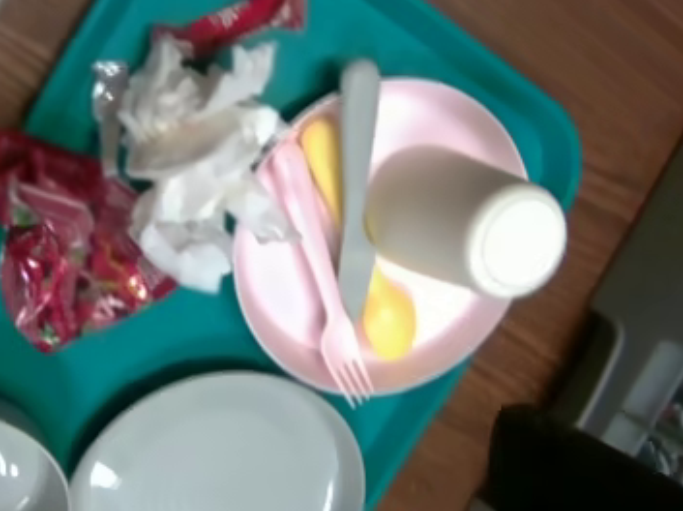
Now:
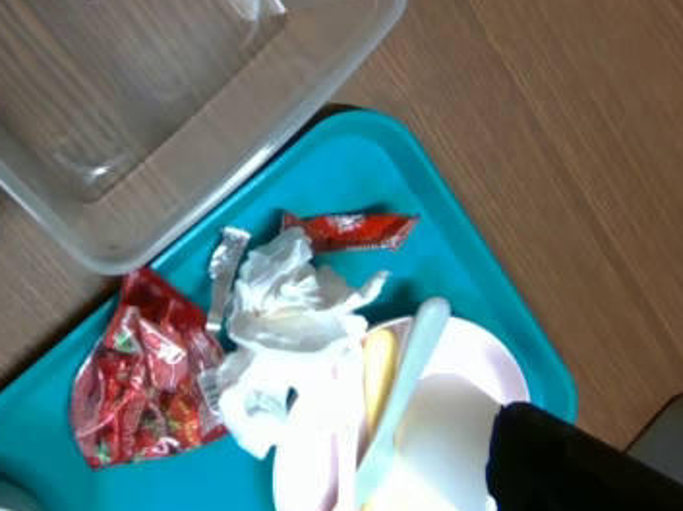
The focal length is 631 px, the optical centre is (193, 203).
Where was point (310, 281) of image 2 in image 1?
[187, 84]
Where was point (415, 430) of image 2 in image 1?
[389, 216]
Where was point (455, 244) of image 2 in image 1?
[373, 0]
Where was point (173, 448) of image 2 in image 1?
[119, 309]
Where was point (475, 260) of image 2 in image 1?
[402, 10]
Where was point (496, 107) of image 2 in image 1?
out of view
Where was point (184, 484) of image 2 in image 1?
[159, 344]
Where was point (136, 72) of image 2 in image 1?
out of view
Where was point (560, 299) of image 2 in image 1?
[527, 26]
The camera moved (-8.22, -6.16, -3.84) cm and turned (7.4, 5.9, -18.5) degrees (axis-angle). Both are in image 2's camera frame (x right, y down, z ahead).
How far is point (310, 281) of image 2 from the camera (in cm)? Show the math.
In image 1: (187, 84)
Lens distortion: small
Corrected for the turn = (187, 84) rotated by (-7.4, -5.9, 18.5) degrees = (148, 159)
Shift in x = 148 - 310 = -162 px
Pixels from centre = 148 - 193 = -45 px
Depth = (focal length * move right - pixels from centre * move ahead) / shift = (631 * (-8.22) - (-45) * (-3.84)) / (-162) = (-5186.82 - 172.8) / (-162) = -5359.62 / (-162) = 33.1 cm
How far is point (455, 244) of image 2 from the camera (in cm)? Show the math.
In image 1: (373, 0)
Lens distortion: small
Corrected for the turn = (373, 0) rotated by (-7.4, -5.9, 18.5) degrees = (341, 143)
Shift in x = 341 - 455 = -114 px
Pixels from centre = 341 - 193 = 148 px
Depth = (focal length * move right - pixels from centre * move ahead) / shift = (631 * (-8.22) - 148 * (-3.84)) / (-114) = (-5186.82 - (-568.32)) / (-114) = -4618.5 / (-114) = 40.5 cm
